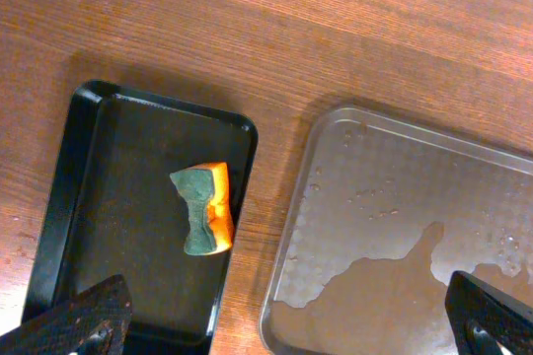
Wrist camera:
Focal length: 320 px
Question: How much more forward travel do the fingers need to be level with the sponge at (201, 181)? Answer in millimetres. Leave out the unit.
Answer: 218

Question: What lateral correction lines the TCP up with the sponge? Answer in millimetres. Leave out the unit. Positive means right.
Answer: -90

